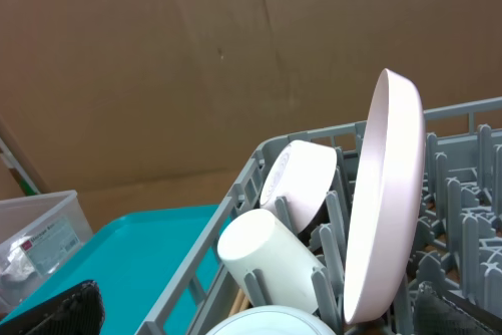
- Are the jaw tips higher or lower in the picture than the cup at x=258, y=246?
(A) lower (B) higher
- A
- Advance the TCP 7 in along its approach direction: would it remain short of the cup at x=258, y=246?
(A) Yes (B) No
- B
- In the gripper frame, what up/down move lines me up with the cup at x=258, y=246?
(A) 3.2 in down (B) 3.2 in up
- A
